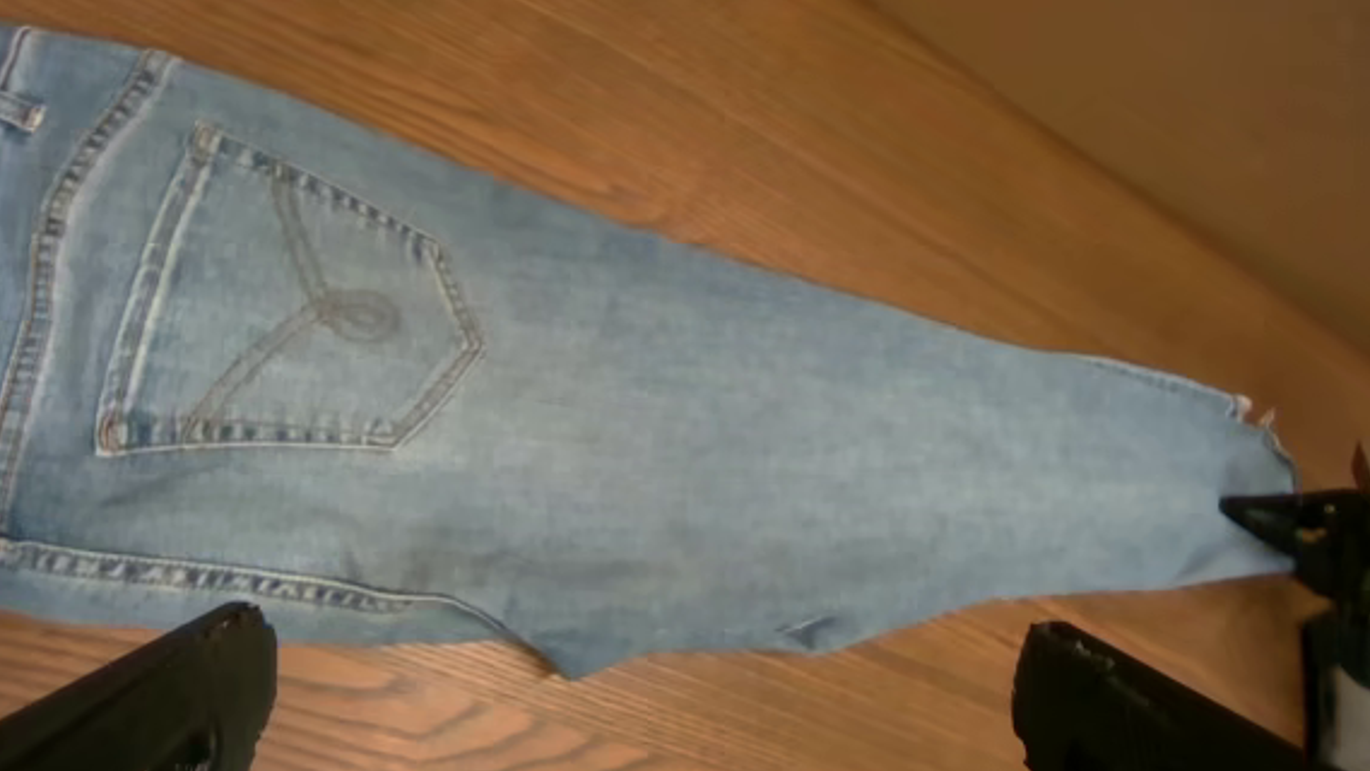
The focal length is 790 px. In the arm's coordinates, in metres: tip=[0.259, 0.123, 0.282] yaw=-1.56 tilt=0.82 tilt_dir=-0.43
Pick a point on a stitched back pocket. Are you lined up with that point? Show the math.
Stitched back pocket: pixel (297, 333)
Spot straight below the gripper: (373, 598)
Gap right in the image: about -0.046 m
Gap up in the image: about 0.121 m
Image right, in the arm's axes = (cos(yaw), sin(yaw)) = (cos(-1.56), sin(-1.56)) = (0.011, -1.000)
Image up, in the arm's axes = (-sin(yaw), cos(yaw)) = (1.000, 0.011)
Move = gap right * image right + gap up * image up = -0.046 * (0.011, -1.000) + 0.121 * (1.000, 0.011) = (0.120, 0.047) m
Target = tip + move = (0.259, 0.123) + (0.120, 0.047) = (0.379, 0.170) m
Length of the move = sqrt(0.120^2 + 0.047^2) = 0.129 m
Lined up (within 0.02 m)? 0.129 >= 0.02, so no
